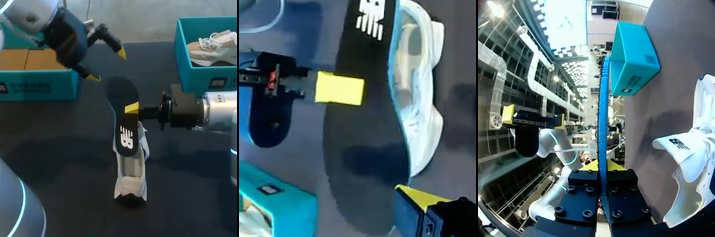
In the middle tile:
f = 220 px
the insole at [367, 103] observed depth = 0.190 metres
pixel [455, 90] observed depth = 0.366 metres
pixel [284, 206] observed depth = 0.461 metres
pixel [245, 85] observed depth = 0.194 metres
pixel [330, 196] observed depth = 0.515 metres
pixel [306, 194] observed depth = 0.545 metres
